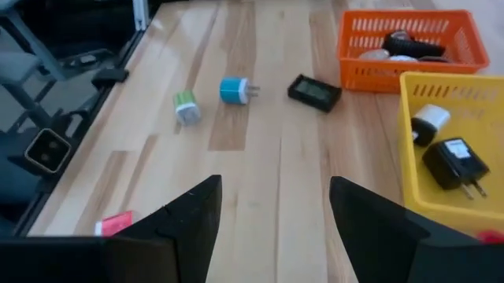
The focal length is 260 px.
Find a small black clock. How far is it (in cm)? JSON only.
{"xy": [312, 91], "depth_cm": 33.4}
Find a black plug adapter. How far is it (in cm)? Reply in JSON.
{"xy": [455, 165], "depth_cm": 22.5}
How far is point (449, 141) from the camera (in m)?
0.24
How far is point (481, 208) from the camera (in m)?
0.23
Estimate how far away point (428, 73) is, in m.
0.26
